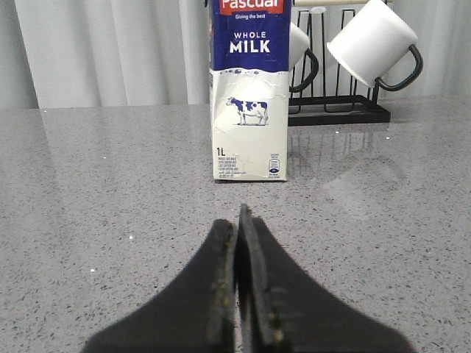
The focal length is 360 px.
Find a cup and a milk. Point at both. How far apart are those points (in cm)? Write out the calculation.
Cup: pixel (377, 38), depth ≈ 47.8 cm
Milk: pixel (249, 29), depth ≈ 31.5 cm
Gap in the image plane ≈ 17.9 cm
Depth gap = 47.8 - 31.5 = 16.3 cm
Total distance = √(gap in the image plane² + depth gap²) = √(17.9² + 16.3²) = 24.2 cm
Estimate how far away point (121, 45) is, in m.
0.672
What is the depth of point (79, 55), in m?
0.682
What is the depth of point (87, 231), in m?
0.300
